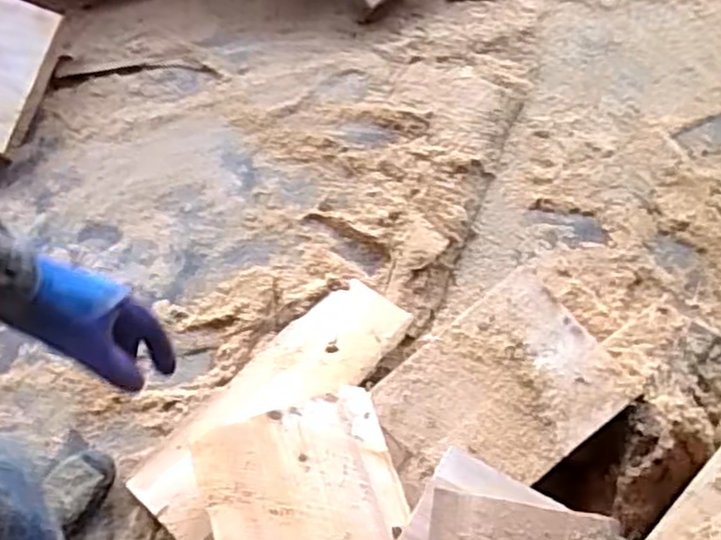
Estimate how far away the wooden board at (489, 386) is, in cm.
115.3
